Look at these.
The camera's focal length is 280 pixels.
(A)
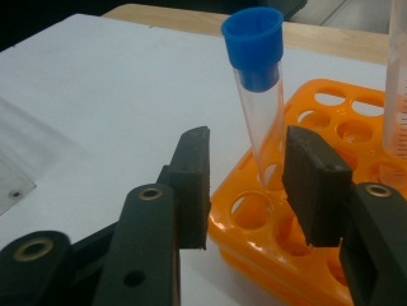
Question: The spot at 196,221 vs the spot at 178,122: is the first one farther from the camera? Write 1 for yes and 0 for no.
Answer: 0

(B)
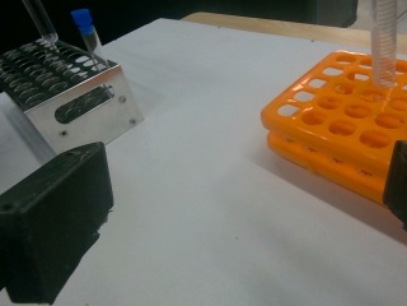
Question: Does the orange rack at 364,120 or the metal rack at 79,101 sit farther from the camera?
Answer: The metal rack is more distant.

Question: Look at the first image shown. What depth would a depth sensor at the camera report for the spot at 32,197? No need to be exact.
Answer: 0.23 metres from the camera.

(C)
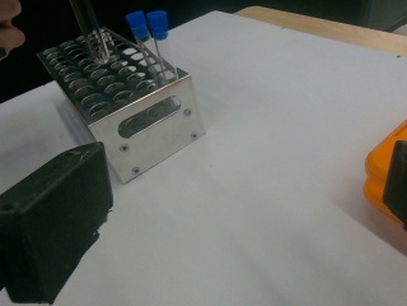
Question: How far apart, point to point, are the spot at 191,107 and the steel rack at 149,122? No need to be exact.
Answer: About 0.04 metres, straight-line.

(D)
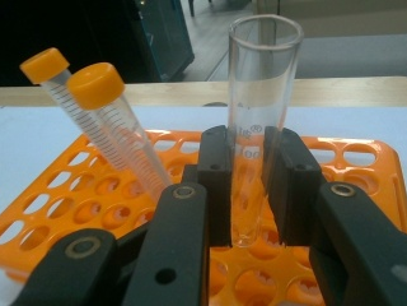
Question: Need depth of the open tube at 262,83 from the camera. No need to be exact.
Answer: 0.07 metres.

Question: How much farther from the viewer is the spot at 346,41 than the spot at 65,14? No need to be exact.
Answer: It's 0.67 metres deeper.

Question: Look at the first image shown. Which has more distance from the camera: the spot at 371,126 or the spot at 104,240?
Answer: the spot at 371,126

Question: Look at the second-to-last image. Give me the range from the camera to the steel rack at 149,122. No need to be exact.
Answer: The camera is 0.27 metres from the steel rack at 149,122.

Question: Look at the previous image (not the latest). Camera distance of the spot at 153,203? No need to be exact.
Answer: The spot at 153,203 sits about 0.25 metres away.

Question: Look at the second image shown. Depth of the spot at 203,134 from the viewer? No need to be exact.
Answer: The spot at 203,134 sits about 0.30 metres away.

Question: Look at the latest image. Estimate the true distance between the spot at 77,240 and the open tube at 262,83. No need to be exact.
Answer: Best guess: 0.05 metres.

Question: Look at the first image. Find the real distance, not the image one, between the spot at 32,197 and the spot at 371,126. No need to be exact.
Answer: approx 0.25 metres

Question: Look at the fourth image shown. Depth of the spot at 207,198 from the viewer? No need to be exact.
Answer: 0.07 metres from the camera.

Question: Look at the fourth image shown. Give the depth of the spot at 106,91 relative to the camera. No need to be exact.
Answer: Around 0.12 metres.

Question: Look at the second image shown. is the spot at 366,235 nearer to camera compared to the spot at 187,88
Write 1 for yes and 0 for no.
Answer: 1

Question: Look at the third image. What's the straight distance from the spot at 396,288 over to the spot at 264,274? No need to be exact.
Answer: Around 0.08 metres.

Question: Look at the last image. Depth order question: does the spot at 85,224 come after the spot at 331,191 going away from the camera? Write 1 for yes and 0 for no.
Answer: 1

